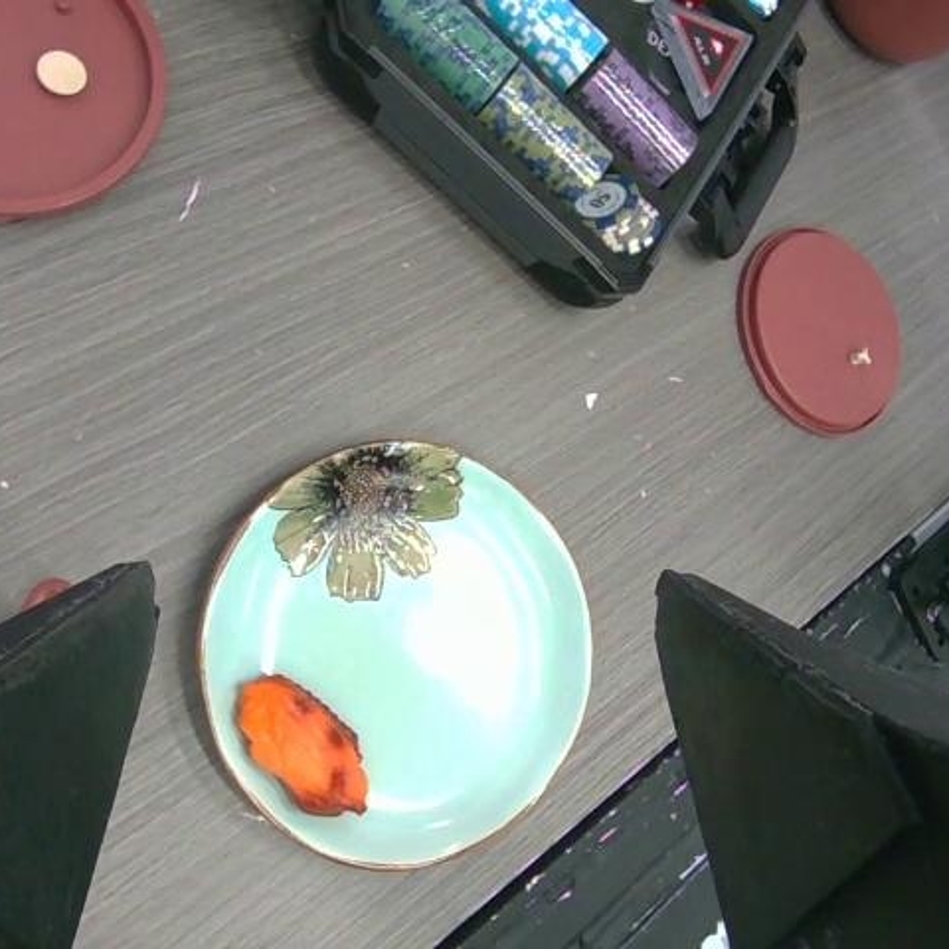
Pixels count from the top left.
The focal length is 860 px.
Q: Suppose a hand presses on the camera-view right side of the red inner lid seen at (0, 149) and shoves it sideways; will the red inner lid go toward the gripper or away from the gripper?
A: away from the gripper
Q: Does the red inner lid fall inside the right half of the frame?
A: no
